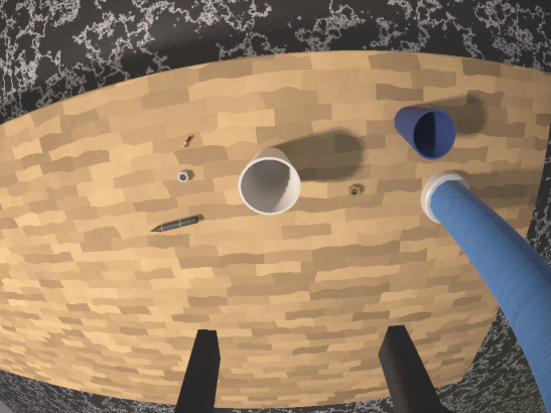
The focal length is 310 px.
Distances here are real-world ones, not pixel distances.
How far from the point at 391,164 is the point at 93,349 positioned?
82.7 cm

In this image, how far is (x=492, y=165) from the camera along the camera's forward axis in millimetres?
455

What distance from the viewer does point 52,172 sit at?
0.458 m

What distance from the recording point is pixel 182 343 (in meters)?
0.638

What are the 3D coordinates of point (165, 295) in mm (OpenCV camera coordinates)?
(-218, 177, 574)

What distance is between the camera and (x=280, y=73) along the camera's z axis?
1.324 ft

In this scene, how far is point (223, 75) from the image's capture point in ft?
1.324

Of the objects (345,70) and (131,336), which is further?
(131,336)

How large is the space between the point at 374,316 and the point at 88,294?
623mm

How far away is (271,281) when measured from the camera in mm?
555

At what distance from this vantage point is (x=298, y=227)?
50.7cm

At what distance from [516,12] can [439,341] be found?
4.719 ft

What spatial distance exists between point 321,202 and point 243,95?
0.204 meters

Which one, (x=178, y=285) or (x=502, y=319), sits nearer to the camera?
(x=178, y=285)

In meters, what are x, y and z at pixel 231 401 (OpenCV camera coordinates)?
(-0.119, 0.548, 0.750)

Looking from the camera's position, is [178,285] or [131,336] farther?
[131,336]

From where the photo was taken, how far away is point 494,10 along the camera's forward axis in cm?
94.3
